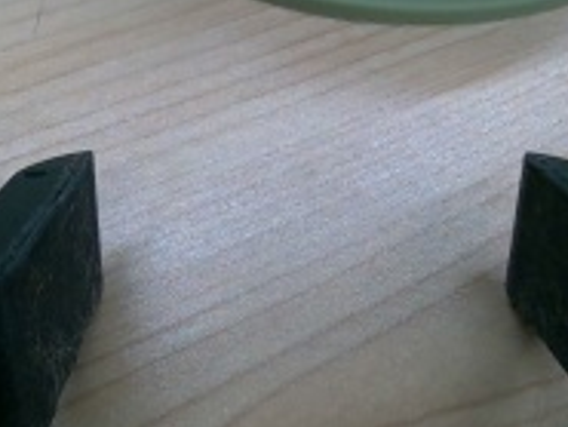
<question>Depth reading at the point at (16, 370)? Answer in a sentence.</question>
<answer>The camera's distance to the point at (16, 370) comes out to 0.065 metres.</answer>
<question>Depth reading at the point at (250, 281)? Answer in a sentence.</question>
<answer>The camera's distance to the point at (250, 281) comes out to 0.108 metres.</answer>
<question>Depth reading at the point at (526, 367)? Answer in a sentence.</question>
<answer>The camera's distance to the point at (526, 367) comes out to 0.105 metres.</answer>
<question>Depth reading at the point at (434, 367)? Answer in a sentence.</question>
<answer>The camera's distance to the point at (434, 367) comes out to 0.104 metres.</answer>
